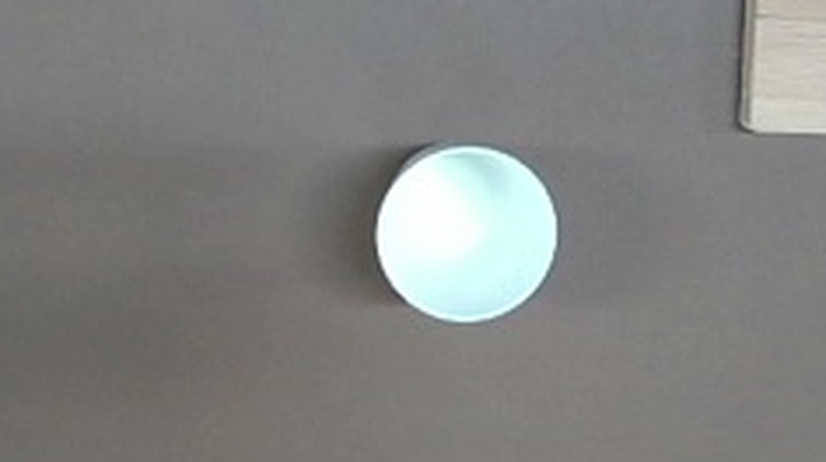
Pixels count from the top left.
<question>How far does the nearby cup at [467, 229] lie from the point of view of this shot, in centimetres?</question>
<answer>59.1 centimetres</answer>
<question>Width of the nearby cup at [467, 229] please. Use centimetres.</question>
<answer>7.9 centimetres</answer>
